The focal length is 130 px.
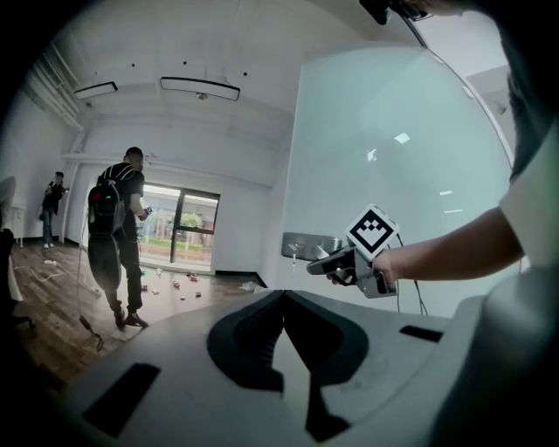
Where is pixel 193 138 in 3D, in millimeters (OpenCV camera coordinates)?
(-1932, -1899, 2295)

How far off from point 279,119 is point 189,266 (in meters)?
3.721

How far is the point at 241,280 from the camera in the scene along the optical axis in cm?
256.1

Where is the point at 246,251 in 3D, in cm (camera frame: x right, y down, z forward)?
(-78.4, 64.2, 293.6)

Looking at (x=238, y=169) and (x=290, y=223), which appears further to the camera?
(x=238, y=169)

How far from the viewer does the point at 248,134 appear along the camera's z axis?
2.764m

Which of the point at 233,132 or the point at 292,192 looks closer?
the point at 292,192

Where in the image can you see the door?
[394,174]

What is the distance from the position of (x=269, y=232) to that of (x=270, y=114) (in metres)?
2.414

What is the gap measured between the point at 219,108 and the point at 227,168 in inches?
51.27

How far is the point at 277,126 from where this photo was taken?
2.494 meters

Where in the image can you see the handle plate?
[304,244]

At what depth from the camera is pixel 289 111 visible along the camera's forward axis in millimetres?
1997

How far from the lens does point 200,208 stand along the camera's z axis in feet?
8.907

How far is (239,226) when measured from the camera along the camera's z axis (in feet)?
9.429

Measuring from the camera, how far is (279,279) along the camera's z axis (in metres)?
1.844

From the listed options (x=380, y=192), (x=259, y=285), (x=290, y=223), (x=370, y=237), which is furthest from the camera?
(x=259, y=285)

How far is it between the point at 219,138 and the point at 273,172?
1.496m

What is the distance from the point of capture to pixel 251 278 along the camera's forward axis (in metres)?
2.754
